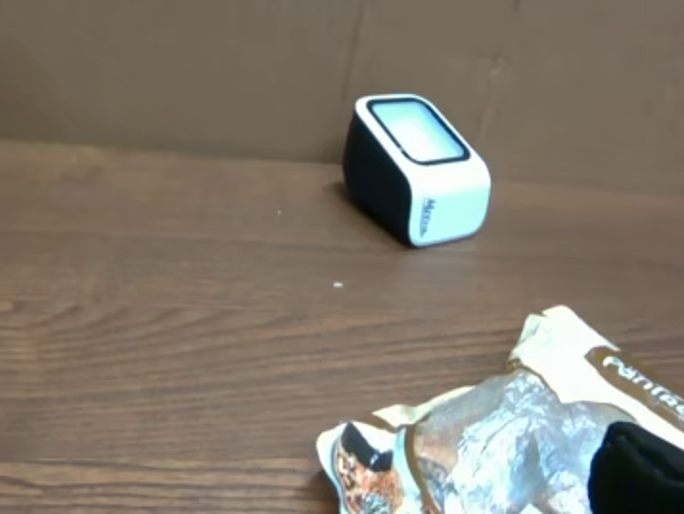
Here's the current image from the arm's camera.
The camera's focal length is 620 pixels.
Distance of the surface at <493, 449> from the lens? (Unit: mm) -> Around 296 mm.
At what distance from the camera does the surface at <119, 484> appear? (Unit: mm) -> The depth is 278 mm.
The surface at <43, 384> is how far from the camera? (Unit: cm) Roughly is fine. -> Estimated at 32 cm.
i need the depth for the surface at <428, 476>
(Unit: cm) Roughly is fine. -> Depth: 29 cm.
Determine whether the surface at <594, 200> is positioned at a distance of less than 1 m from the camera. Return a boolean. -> true
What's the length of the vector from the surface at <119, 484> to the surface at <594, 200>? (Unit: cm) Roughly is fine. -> They're about 57 cm apart.
